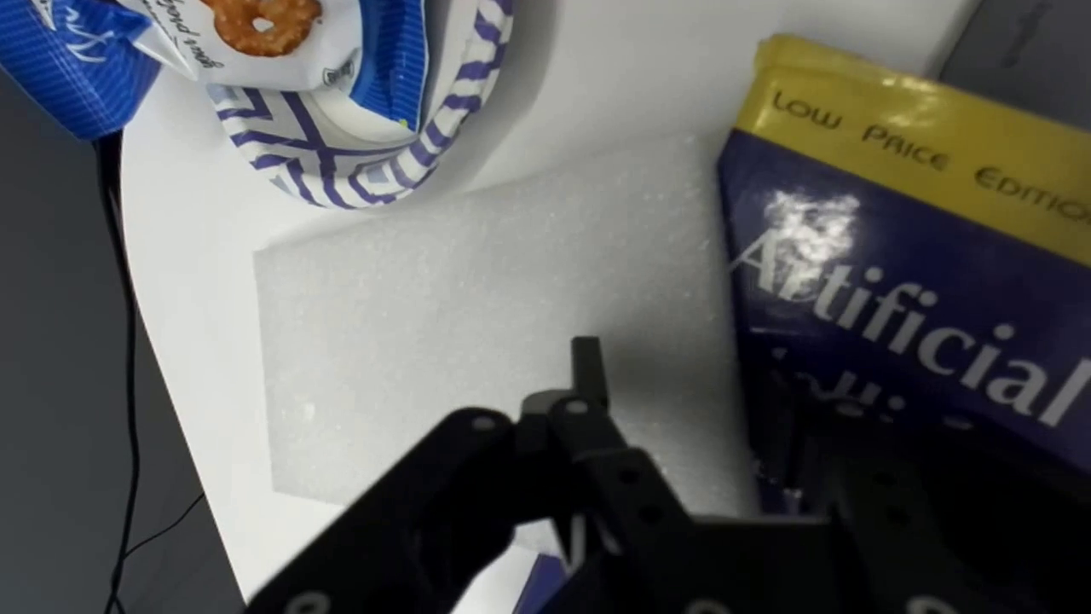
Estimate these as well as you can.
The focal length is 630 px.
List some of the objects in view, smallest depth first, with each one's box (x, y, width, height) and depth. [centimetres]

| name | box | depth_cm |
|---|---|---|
| blue book | [719, 36, 372, 442] | 14.8 |
| gray box | [940, 0, 151, 130] | 16.2 |
| blue pretzel bag | [0, 0, 159, 140] | 24.0 |
| white foam sheet | [255, 137, 499, 378] | 24.6 |
| patterned paper plate | [210, 0, 303, 209] | 26.0 |

